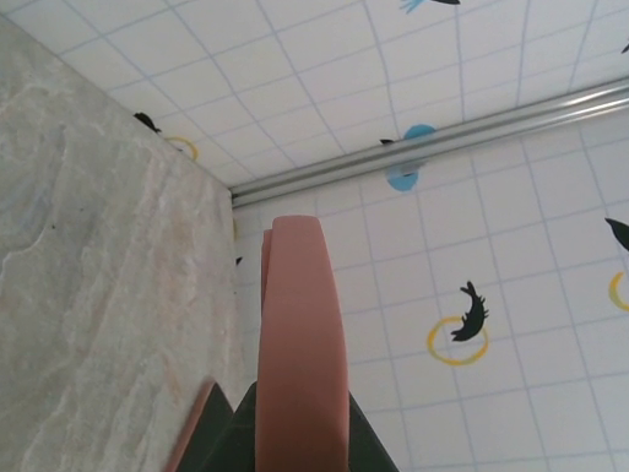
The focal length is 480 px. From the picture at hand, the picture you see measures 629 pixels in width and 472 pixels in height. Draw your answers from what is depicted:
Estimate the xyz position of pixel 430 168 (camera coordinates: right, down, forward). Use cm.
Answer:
(17.8, -10.3, 74.8)

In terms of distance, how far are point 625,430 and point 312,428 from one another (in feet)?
2.220

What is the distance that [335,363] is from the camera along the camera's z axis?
70 mm

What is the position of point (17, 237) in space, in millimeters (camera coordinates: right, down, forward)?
(-229, 1, 358)

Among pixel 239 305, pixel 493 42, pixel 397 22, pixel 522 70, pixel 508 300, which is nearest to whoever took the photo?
pixel 397 22

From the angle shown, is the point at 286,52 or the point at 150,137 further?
the point at 150,137

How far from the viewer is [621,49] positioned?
60.7cm

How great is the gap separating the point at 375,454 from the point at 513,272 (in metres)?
0.664

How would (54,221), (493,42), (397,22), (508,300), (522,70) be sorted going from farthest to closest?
(508,300) > (522,70) > (493,42) > (397,22) > (54,221)

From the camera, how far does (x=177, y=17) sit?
1.491 feet

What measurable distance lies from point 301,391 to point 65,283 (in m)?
0.389

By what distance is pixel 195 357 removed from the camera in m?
0.563

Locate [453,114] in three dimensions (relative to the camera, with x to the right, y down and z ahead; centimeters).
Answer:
(19.7, -17.3, 69.6)

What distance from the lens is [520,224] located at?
2.253ft

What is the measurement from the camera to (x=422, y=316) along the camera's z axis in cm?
69.5

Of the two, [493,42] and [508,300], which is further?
[508,300]

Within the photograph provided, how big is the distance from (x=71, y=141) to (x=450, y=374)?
547 mm

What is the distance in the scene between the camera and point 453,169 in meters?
0.736

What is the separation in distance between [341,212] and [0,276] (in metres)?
0.519

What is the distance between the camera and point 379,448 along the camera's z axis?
0.220ft

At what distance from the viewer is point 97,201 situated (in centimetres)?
45.6

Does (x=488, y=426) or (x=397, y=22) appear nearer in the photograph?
(x=397, y=22)

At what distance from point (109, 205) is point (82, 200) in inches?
1.45
